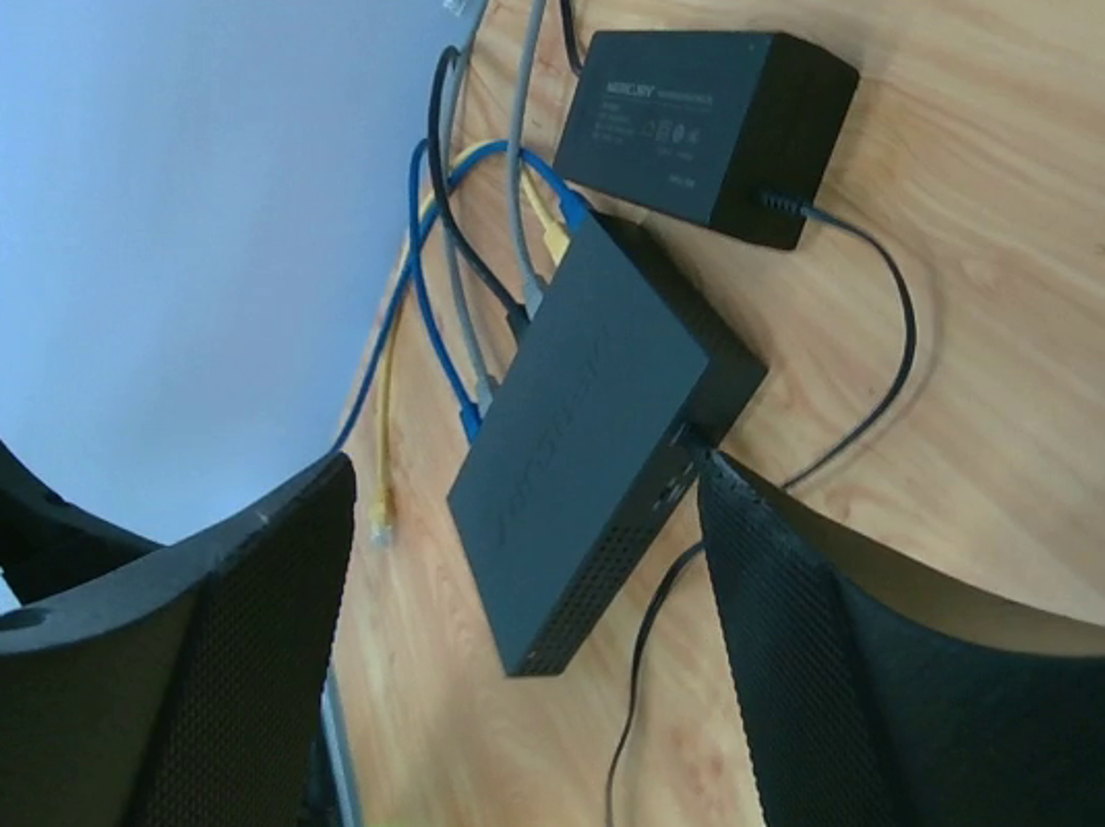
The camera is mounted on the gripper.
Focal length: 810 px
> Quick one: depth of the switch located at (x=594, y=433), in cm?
28.6 centimetres.
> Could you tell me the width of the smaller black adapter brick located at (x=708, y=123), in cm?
5.7 centimetres.
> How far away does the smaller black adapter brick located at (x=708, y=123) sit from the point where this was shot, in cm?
24.0 centimetres.
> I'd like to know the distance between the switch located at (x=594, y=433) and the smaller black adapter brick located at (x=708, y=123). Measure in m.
0.111 metres.
